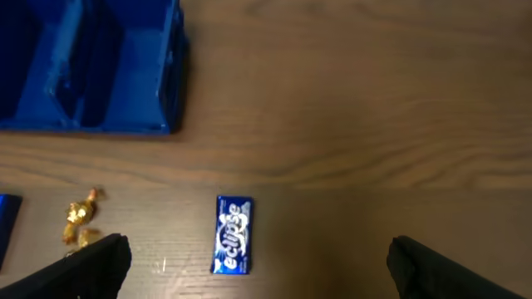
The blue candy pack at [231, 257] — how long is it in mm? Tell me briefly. That's around 76 millimeters.
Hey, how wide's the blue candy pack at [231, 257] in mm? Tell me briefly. Maybe 34 millimeters.
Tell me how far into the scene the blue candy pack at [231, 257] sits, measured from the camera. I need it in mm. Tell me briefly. The blue candy pack at [231, 257] sits about 266 millimeters away.
